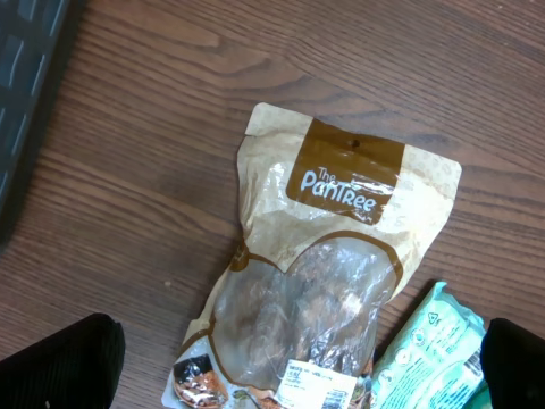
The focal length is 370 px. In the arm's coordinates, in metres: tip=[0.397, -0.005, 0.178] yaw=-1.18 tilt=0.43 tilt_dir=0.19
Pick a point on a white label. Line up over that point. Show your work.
White label: at (315, 387)
Going straight down, the gripper lands at: (274, 248)
Gap right in the picture ≈ 0.029 m
Gap up in the picture ≈ -0.095 m
Picture right, in the arm's axes = (cos(yaw), sin(yaw)) = (cos(-1.18), sin(-1.18)) = (0.381, -0.925)
Picture up, in the arm's axes = (-sin(yaw), cos(yaw)) = (0.925, 0.381)
Move = gap right × picture right + gap up × picture up = 0.029 × (0.381, -0.925) + (-0.095) × (0.925, 0.381) = (-0.077, -0.063) m
Goal = tip + move = (0.397, -0.005) + (-0.077, -0.063) = (0.320, -0.068) m
Distance to move = √((-0.077)² + (-0.063)²) = 0.099 m
Lined up already (within 0.02 m)? 0.099 ≥ 0.02, so no
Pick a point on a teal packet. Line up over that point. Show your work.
Teal packet: at (428, 374)
Going straight down, the gripper lands at: (274, 248)
Gap right in the picture ≈ 0.115 m
Gap up in the picture ≈ -0.096 m
Picture right, in the arm's axes = (cos(yaw), sin(yaw)) = (cos(-1.18), sin(-1.18)) = (0.381, -0.925)
Picture up, in the arm's axes = (-sin(yaw), cos(yaw)) = (0.925, 0.381)
Move = gap right × picture right + gap up × picture up = 0.115 × (0.381, -0.925) + (-0.096) × (0.925, 0.381) = (-0.045, -0.143) m
Goal = tip + move = (0.397, -0.005) + (-0.045, -0.143) = (0.352, -0.148) m
Distance to move = √((-0.045)² + (-0.143)²) = 0.150 m
Lined up already (within 0.02 m)? 0.150 ≥ 0.02, so no
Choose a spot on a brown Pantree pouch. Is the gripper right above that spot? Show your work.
Brown Pantree pouch: at (348, 197)
Going straight down, the gripper lands at: (274, 248)
Gap right in the picture ≈ 0.050 m
Gap up in the picture ≈ 0.034 m
Picture right, in the arm's axes = (cos(yaw), sin(yaw)) = (cos(-1.18), sin(-1.18)) = (0.381, -0.925)
Picture up, in the arm's axes = (-sin(yaw), cos(yaw)) = (0.925, 0.381)
Move = gap right × picture right + gap up × picture up = 0.050 × (0.381, -0.925) + 0.034 × (0.925, 0.381) = (0.051, -0.033) m
Goal = tip + move = (0.397, -0.005) + (0.051, -0.033) = (0.448, -0.038) m
Distance to move = √(0.051² + (-0.033)²) = 0.061 m
Lined up (within 0.02 m)? 0.061 ≥ 0.02, so no
